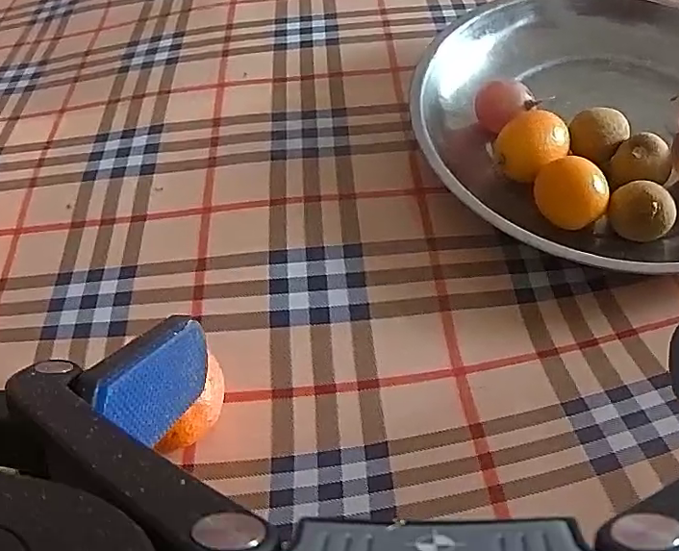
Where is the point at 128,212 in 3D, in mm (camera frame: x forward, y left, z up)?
(334, 102, 28)

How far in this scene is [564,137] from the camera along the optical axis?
0.31m

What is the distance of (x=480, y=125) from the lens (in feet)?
1.15

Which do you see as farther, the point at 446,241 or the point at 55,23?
the point at 55,23

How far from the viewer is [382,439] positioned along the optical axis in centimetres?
24.1

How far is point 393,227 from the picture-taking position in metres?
0.31

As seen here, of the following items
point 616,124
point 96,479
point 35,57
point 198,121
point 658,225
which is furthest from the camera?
point 35,57

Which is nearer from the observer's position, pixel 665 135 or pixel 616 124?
pixel 616 124

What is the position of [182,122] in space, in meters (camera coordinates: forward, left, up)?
(0.373, 0.086, 0.079)

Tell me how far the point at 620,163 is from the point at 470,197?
7.7cm

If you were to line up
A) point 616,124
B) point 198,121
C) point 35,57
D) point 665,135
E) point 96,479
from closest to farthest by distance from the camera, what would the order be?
point 96,479
point 616,124
point 665,135
point 198,121
point 35,57

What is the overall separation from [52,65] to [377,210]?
0.863 ft

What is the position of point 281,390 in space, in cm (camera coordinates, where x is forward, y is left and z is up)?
(26.1, 2.2, -4.3)

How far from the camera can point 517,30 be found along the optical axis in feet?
1.25

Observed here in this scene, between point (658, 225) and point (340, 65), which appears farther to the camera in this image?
point (340, 65)

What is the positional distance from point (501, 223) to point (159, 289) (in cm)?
14.6

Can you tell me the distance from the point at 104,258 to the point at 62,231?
33 mm

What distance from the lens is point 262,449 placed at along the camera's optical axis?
0.800ft

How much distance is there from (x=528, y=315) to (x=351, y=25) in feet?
0.77

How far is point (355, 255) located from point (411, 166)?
0.206ft

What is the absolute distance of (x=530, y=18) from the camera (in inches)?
14.98

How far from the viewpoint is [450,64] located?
35.9 cm

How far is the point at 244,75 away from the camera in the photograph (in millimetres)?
397
